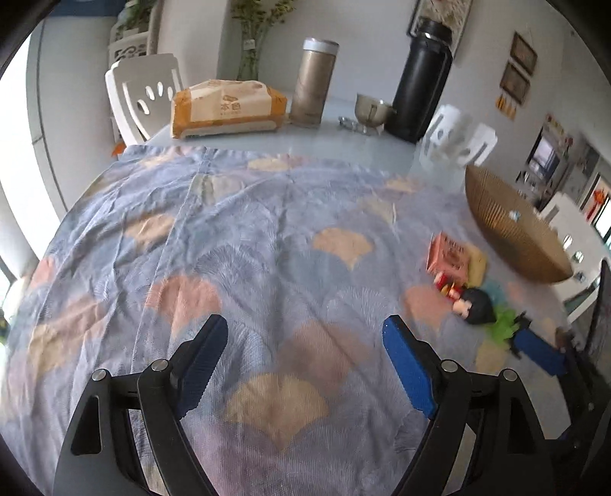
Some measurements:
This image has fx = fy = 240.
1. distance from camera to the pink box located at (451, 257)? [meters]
0.197 meters
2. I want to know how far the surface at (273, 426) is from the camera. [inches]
3.9 inches
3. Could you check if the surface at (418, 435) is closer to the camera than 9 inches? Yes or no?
Yes
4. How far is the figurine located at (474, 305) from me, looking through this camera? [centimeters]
15.5 centimeters
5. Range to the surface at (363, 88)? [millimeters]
788 millimeters
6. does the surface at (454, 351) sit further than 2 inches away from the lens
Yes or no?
Yes
